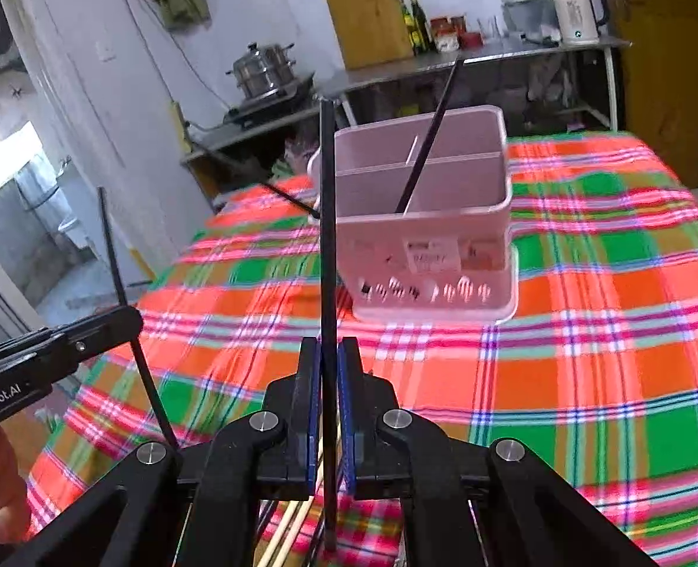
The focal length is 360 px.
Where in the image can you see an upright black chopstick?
(328,216)

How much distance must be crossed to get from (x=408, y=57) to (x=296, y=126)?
1.851 ft

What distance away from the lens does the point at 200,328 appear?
390 mm

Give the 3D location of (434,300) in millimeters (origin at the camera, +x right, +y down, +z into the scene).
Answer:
(69, 14, 285)

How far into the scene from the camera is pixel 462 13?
1.18 m

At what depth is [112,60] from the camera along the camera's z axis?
977 mm

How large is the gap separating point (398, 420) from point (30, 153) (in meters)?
3.72

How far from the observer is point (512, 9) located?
40.19 inches

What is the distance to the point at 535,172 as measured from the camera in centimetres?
41.2

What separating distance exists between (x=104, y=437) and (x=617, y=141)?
0.78 m

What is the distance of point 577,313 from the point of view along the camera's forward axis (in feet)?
0.80

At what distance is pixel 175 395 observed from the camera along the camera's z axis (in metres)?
0.32

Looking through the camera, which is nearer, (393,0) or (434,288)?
(434,288)

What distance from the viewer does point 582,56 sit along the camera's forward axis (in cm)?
109.6

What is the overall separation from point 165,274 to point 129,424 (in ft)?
0.91

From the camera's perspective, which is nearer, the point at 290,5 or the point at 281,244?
the point at 281,244

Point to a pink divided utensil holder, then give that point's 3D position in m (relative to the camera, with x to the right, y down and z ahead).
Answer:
[428, 269], at (0.058, -0.009, 0.262)

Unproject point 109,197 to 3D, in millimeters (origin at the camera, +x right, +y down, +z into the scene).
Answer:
(-956, -332, 1192)
